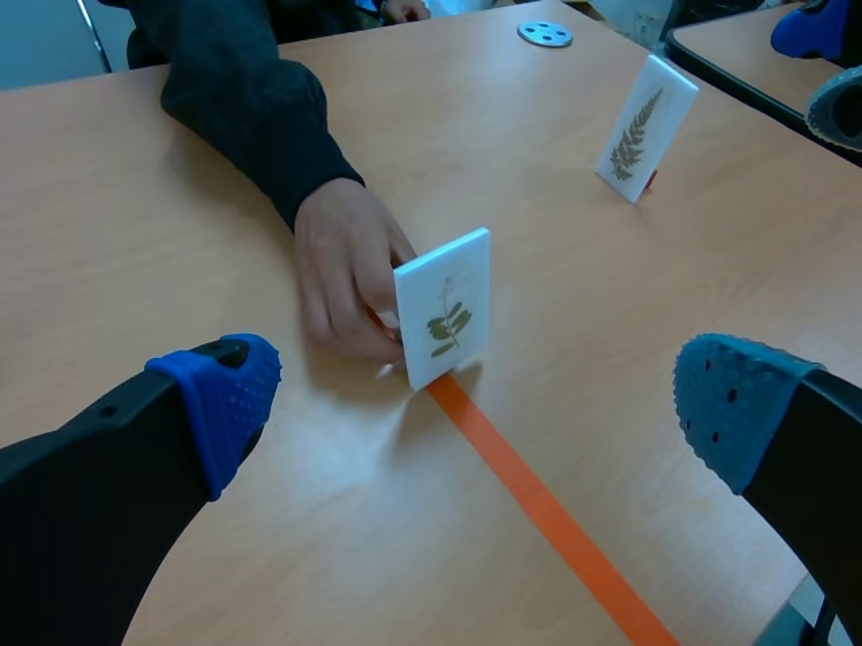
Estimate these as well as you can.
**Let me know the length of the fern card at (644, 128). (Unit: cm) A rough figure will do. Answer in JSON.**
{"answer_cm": 11}

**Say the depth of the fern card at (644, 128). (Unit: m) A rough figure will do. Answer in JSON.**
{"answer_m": 0.44}

